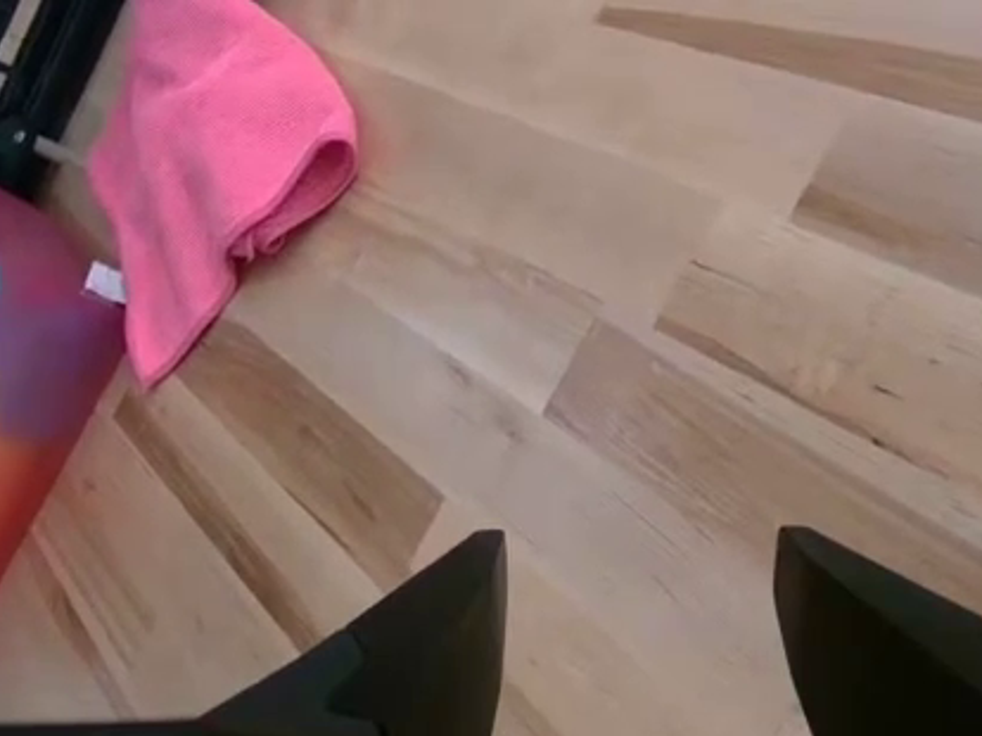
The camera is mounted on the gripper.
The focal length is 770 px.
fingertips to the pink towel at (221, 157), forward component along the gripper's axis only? 281 millimetres.
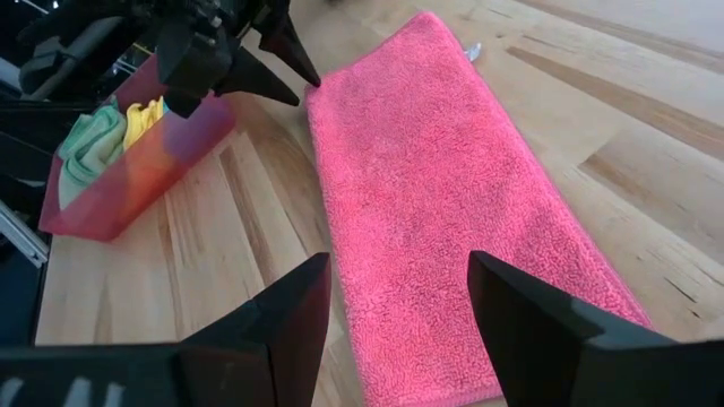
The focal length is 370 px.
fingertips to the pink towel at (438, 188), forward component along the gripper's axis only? 148 millimetres.
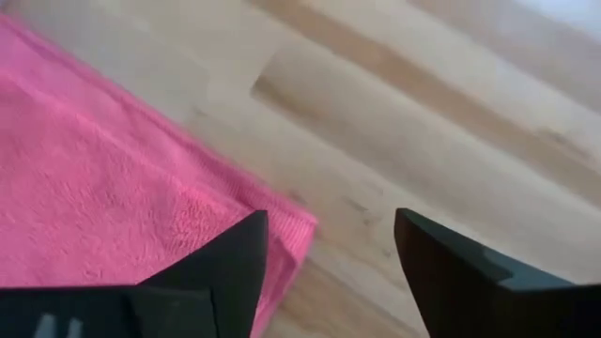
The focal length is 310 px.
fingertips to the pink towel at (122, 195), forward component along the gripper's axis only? 54 millimetres.
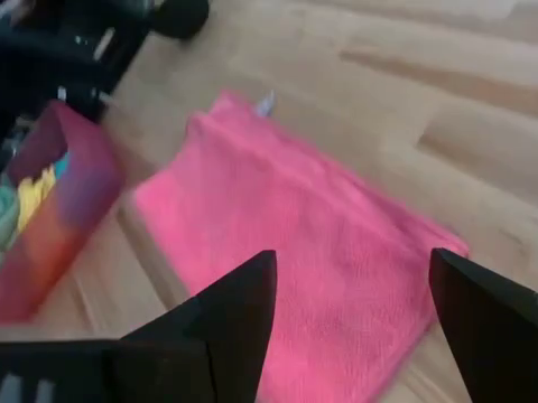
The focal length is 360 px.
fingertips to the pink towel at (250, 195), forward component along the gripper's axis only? 201 millimetres.
